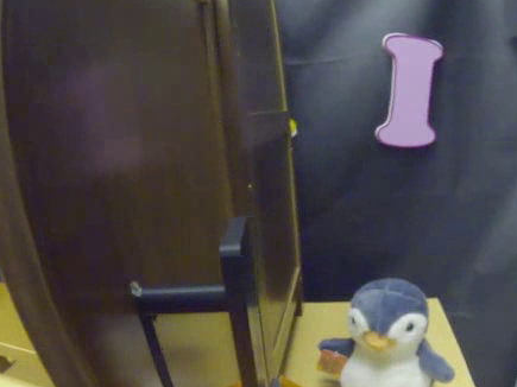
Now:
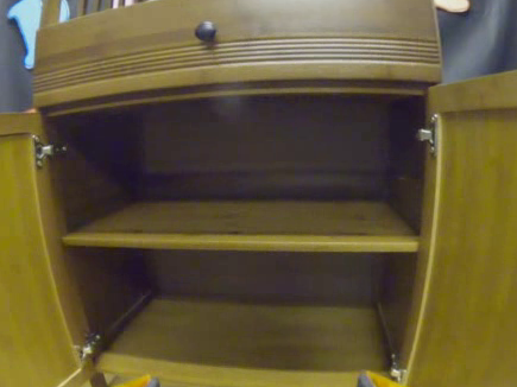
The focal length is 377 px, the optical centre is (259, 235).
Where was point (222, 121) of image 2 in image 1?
hidden
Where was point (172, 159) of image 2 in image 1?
hidden
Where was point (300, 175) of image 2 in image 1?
hidden
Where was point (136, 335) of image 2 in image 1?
hidden
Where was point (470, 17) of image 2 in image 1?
out of view
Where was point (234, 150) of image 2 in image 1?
hidden
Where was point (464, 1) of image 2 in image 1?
out of view
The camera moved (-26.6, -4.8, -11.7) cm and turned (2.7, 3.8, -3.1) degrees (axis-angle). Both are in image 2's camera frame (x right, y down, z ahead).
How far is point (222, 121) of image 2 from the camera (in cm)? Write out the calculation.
In image 1: hidden, so can't triangulate
Depth ≈ 78.5 cm
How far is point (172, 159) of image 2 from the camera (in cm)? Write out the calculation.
In image 1: hidden, so can't triangulate
Depth ≈ 82.3 cm
